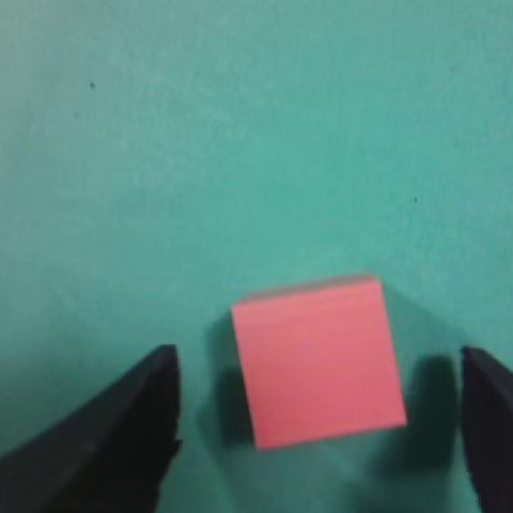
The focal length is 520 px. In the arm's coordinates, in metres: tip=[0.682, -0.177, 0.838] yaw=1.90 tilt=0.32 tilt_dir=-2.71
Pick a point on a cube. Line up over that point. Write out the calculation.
Cube: at (316, 360)
Spot straight below the gripper: (316, 347)
Gap right in the image ~ 0.000 m
Gap up in the image ~ 0.001 m
Image right, in the arm's axes = (cos(yaw), sin(yaw)) = (cos(1.90), sin(1.90)) = (-0.323, 0.946)
Image up, in the arm's axes = (-sin(yaw), cos(yaw)) = (-0.946, -0.323)
Move = gap right * image right + gap up * image up = 0.000 * (-0.323, 0.946) + 0.001 * (-0.946, -0.323) = (-0.001, 0.000) m
New position = tip + move = (0.682, -0.177) + (-0.001, 0.000) = (0.681, -0.177) m
Distance to move = sqrt((-0.001)**2 + 0.000**2) = 0.001 m
Lined up to begin with (within 0.02 m)? 0.001 < 0.02, so yes
